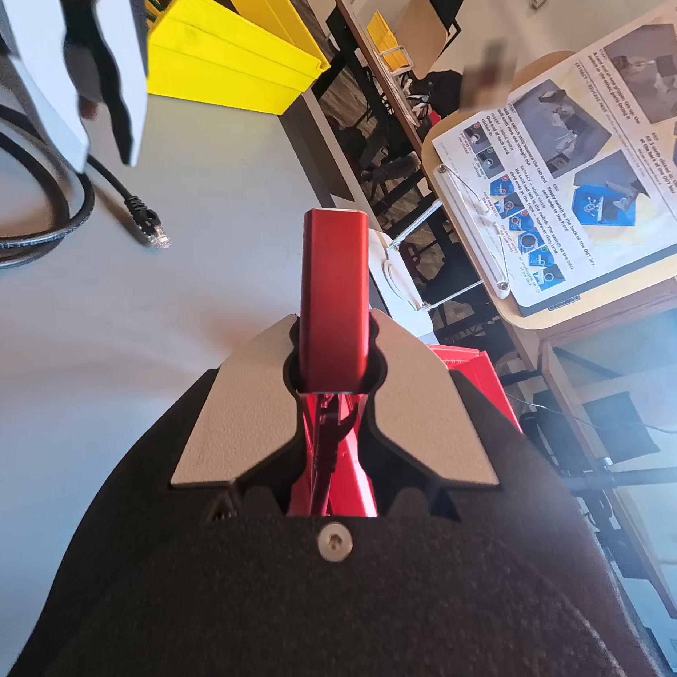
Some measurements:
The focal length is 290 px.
Query: Quick one: depth of the illustrated instruction sheet at 575,176, in centimetres? Return JSON.
Result: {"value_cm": 39.5}
Query: between the spot at 110,174 and the spot at 559,112 which is further from camera
Return JSON.
Result: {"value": "spot at 559,112"}
Query: Is it the case that the spot at 564,283 lies farther from the camera than the spot at 610,505? Return JSON.
Result: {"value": false}
Query: I need the actual distance from the spot at 607,533 to the illustrated instruction sheet at 575,176, not the on-screen one. In centimetres, please. Return JSON.
Result: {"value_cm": 200.9}
Query: Measure how far the spot at 564,283 and the spot at 584,137 are from each other. In centimetres, please. Return JSON.
Result: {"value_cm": 19.4}
Query: dist the spot at 110,174 to the spot at 610,505, in centimetres? Return JSON.
Result: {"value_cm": 228.9}
Query: Which is nearest the camera out of the spot at 653,655 and the spot at 607,533? Return JSON.
Result: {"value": "spot at 607,533"}
Query: Distance from camera to the spot at 584,137: does it exceed 80 cm? Return JSON.
Result: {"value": false}
